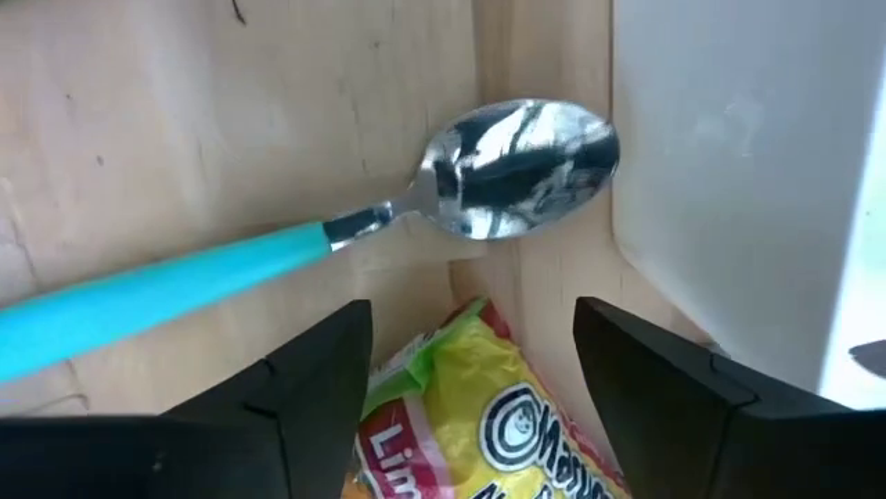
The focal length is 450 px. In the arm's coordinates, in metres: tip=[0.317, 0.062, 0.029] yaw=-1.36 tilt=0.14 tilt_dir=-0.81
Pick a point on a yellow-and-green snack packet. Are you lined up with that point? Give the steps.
Yellow-and-green snack packet: pixel (464, 417)
Going straight down, the gripper lands at: (459, 270)
Offset right in the picture: about -0.006 m
Offset up in the picture: about -0.023 m
Picture right, in the arm's axes = (cos(yaw), sin(yaw)) = (cos(-1.36), sin(-1.36)) = (0.209, -0.978)
Picture up, in the arm's axes = (-sin(yaw), cos(yaw)) = (0.978, 0.209)
Move = offset right * picture right + offset up * picture up = -0.006 * (0.209, -0.978) + (-0.023) * (0.978, 0.209) = (-0.024, 0.001) m
Target = tip + move = (0.317, 0.062) + (-0.024, 0.001) = (0.293, 0.063) m
Distance to move = sqrt((-0.024)^2 + 0.001^2) = 0.024 m
Lined up (within 0.02 m)? 0.024 >= 0.02, so no
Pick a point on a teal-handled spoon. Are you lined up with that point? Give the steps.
Teal-handled spoon: pixel (168, 293)
Going straight down, the gripper lands at: (459, 270)
Offset right in the picture: about -0.082 m
Offset up in the picture: about 0.002 m
Picture right, in the arm's axes = (cos(yaw), sin(yaw)) = (cos(-1.36), sin(-1.36)) = (0.209, -0.978)
Picture up, in the arm's axes = (-sin(yaw), cos(yaw)) = (0.978, 0.209)
Move = offset right * picture right + offset up * picture up = -0.082 * (0.209, -0.978) + 0.002 * (0.978, 0.209) = (-0.015, 0.081) m
Target = tip + move = (0.317, 0.062) + (-0.015, 0.081) = (0.302, 0.143) m
Distance to move = sqrt((-0.015)^2 + 0.081^2) = 0.082 m
Lined up (within 0.02 m)? 0.082 >= 0.02, so no
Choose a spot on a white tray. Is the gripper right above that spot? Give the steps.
White tray: pixel (734, 139)
Going straight down, the gripper lands at: (459, 270)
Offset right in the picture: about 0.046 m
Offset up in the picture: about 0.044 m
Picture right, in the arm's axes = (cos(yaw), sin(yaw)) = (cos(-1.36), sin(-1.36)) = (0.209, -0.978)
Picture up, in the arm's axes = (-sin(yaw), cos(yaw)) = (0.978, 0.209)
Move = offset right * picture right + offset up * picture up = 0.046 * (0.209, -0.978) + 0.044 * (0.978, 0.209) = (0.053, -0.036) m
Target = tip + move = (0.317, 0.062) + (0.053, -0.036) = (0.370, 0.026) m
Distance to move = sqrt(0.053^2 + (-0.036)^2) = 0.064 m
Lined up (within 0.02 m)? 0.064 >= 0.02, so no
